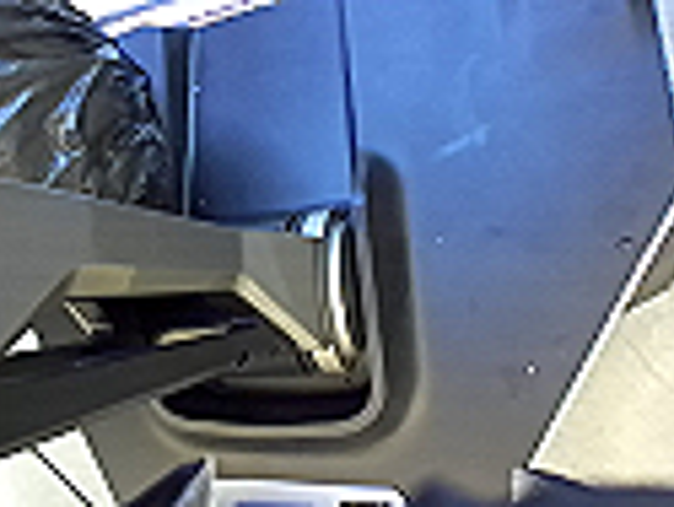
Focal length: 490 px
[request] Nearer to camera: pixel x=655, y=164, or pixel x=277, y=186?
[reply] pixel x=655, y=164
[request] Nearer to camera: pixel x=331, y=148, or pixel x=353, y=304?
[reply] pixel x=353, y=304
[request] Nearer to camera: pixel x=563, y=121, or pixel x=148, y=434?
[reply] pixel x=563, y=121
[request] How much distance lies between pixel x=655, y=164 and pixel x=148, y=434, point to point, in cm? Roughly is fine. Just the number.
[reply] 47
